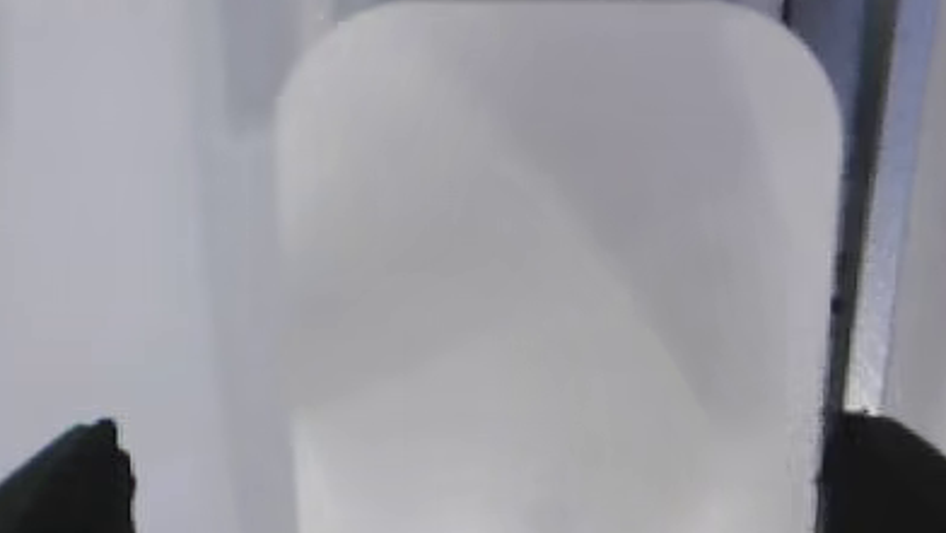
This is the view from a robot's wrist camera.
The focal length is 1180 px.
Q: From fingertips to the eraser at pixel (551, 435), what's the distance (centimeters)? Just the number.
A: 4.0
